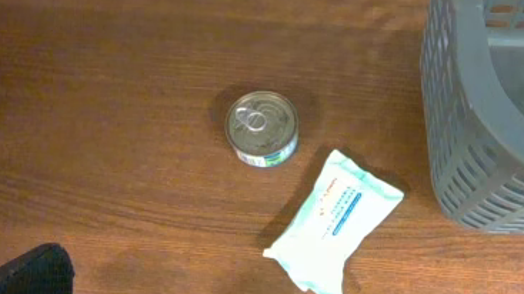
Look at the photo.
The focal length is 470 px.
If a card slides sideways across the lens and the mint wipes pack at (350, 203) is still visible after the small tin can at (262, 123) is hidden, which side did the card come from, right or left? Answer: left
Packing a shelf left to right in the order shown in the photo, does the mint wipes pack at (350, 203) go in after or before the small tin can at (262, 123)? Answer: after
